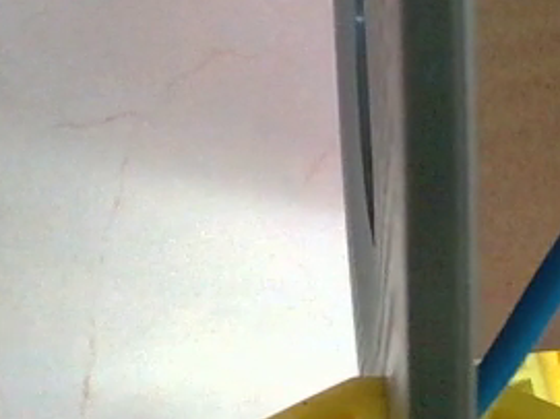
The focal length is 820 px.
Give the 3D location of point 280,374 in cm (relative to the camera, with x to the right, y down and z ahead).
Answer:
(0.2, 8.9, 45.9)

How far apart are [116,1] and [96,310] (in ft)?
0.398

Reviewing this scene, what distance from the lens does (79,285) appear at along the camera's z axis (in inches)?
13.03

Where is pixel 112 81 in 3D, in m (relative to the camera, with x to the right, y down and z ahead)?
(-0.062, -0.049, 0.317)

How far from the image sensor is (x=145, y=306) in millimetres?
363

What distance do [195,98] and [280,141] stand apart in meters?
0.066

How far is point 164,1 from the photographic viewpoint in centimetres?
32.6

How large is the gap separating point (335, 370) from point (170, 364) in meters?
0.153

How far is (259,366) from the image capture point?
1.453 feet

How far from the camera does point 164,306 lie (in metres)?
0.372

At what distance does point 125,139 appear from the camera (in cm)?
32.9

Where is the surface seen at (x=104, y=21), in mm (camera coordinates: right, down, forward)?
(-63, -69, 306)

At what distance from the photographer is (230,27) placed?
0.360 m

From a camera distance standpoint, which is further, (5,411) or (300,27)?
(300,27)

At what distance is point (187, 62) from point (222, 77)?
23 millimetres

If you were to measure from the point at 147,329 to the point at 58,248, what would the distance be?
0.066 m

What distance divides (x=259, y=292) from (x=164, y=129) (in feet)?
0.383

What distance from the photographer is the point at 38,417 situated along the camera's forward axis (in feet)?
1.089

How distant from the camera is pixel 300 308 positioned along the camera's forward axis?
1.511ft
